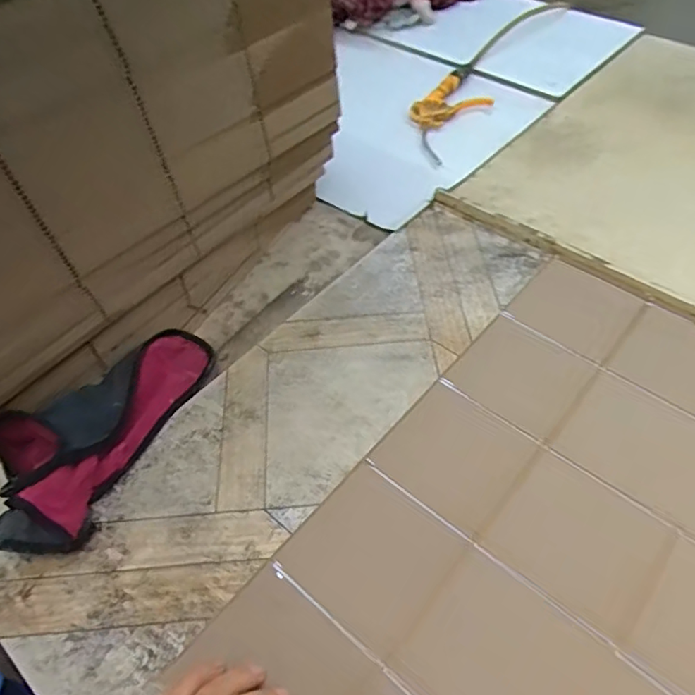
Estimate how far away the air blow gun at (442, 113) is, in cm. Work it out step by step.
Opposite edges: (426, 154), (493, 98)
True span ~ 12.8 cm
Apparent span = sqrt((493 - 426)**2 + (154 - 98)**2) = 87 px
Focal length ~ 550 px
Distance = focal length * true span / apparent span = 550 * 12.8 / 87 = 80.9 cm
